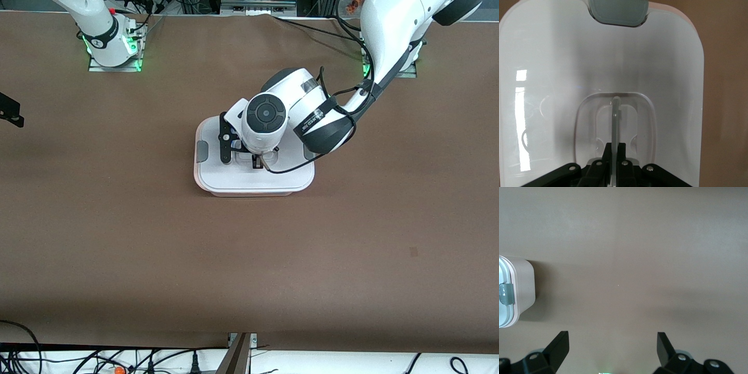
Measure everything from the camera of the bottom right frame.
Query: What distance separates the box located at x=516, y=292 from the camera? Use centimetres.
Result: 45.5
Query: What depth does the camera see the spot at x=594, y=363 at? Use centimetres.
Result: 66.9
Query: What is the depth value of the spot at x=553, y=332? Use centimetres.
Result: 64.5
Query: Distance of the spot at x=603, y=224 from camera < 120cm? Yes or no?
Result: yes
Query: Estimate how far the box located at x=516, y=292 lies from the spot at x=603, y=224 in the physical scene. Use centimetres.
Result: 36.1
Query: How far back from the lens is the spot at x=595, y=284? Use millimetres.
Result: 595
